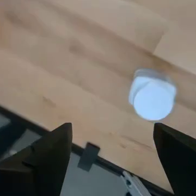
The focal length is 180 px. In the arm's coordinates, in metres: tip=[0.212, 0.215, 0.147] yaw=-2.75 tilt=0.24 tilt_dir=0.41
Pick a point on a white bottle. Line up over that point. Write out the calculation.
White bottle: at (152, 95)
Where the gripper would land: (131, 74)
Gap right in the image ≈ 0.026 m
Gap up in the image ≈ 0.000 m
Image right, in the arm's axes = (cos(yaw), sin(yaw)) = (cos(-2.75), sin(-2.75)) = (-0.924, -0.382)
Image up, in the arm's axes = (-sin(yaw), cos(yaw)) = (0.382, -0.924)
Move = gap right · image right + gap up · image up = 0.026 · (-0.924, -0.382) + 0.000 · (0.382, -0.924) = (-0.024, -0.010) m
Goal = tip + move = (0.212, 0.215) + (-0.024, -0.010) = (0.188, 0.205) m
Length of the move = √((-0.024)² + (-0.010)²) = 0.026 m
Lined up before the move (within 0.02 m)? 0.026 ≥ 0.02, so no
